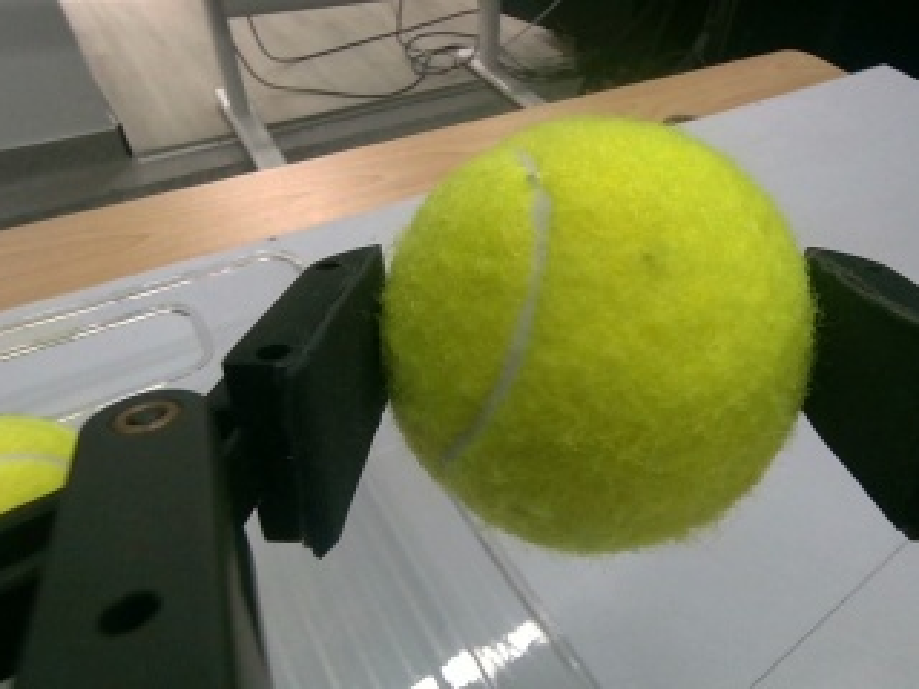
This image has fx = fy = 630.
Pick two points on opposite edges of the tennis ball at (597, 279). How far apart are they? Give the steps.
True span: about 5.3 cm
Endpoints: (597, 119), (597, 552)
Apparent span = 552 - 119 = 433 px
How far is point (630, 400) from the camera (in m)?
0.065
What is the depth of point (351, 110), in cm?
181.6
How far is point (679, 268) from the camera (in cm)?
6.5
